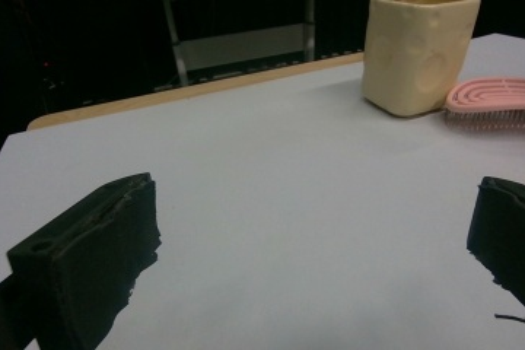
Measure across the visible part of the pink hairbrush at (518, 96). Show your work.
True size ≈ 5.3 cm
Edge pixels: (518, 128), (519, 78)
Apparent size = √((519 − 518)² + (128 − 78)²) = 50 px
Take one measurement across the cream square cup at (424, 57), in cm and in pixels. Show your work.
True size ≈ 9.7 cm
Edge pixels: (365, 53), (463, 60)
Apparent size = √((463 − 365)² + (60 − 53)²) = 98 px
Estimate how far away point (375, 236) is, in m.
0.21
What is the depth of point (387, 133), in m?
0.32
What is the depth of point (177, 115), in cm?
36.9
